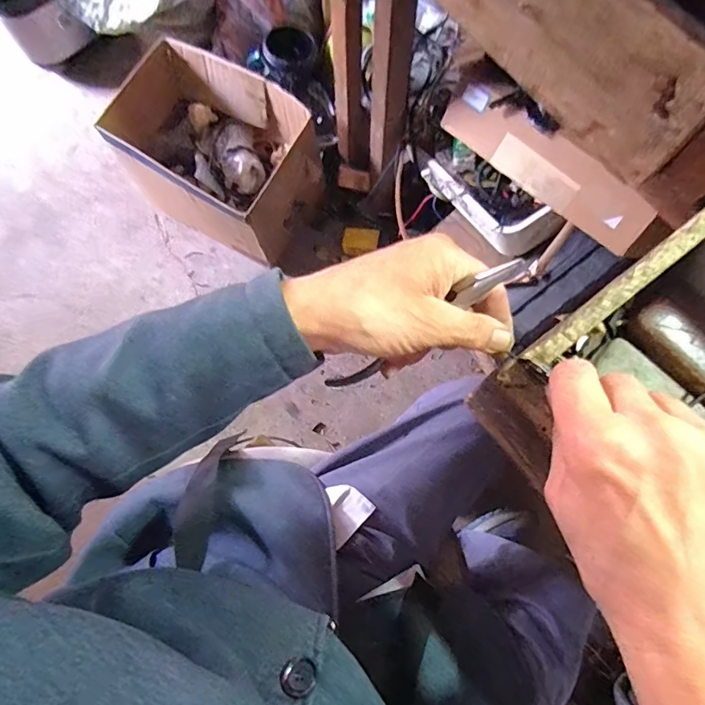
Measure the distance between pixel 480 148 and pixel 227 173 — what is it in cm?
52.8

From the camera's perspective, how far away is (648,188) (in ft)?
1.535

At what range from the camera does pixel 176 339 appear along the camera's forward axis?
265mm

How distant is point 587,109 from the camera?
427 millimetres

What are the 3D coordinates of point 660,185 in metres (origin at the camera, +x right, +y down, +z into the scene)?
(0.293, -0.159, 0.457)

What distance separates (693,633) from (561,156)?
0.623m

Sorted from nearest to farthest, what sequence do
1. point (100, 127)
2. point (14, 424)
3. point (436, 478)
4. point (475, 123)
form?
point (14, 424)
point (436, 478)
point (475, 123)
point (100, 127)

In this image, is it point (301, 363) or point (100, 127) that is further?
point (100, 127)

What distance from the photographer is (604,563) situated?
208mm

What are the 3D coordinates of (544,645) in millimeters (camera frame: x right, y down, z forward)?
(181, 276, 452)

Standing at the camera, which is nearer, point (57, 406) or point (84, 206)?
point (57, 406)

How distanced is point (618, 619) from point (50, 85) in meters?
1.584

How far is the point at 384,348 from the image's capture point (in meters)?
0.272

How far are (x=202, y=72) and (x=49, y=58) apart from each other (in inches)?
19.66

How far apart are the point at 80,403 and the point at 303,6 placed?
45.65 inches

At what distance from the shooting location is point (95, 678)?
0.670ft

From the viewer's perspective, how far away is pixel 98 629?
0.223 meters

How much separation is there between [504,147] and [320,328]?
0.591 metres

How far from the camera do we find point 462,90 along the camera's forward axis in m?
0.732

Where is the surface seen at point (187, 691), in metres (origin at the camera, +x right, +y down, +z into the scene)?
(-0.075, 0.154, 0.218)

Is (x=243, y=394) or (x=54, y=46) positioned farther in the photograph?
(x=54, y=46)

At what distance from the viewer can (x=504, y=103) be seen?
2.257ft

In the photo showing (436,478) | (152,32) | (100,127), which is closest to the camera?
(436,478)
